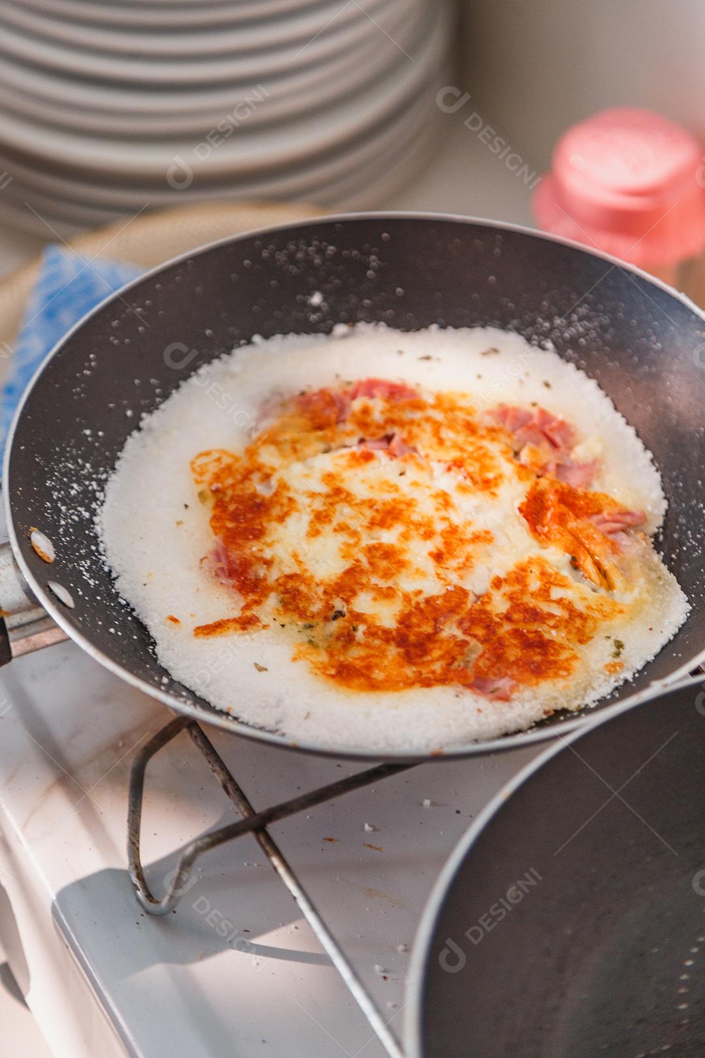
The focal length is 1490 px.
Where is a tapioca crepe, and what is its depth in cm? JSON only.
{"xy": [390, 537], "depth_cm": 47.3}
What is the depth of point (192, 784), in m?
0.449
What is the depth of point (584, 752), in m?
0.363
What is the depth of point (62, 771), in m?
0.451
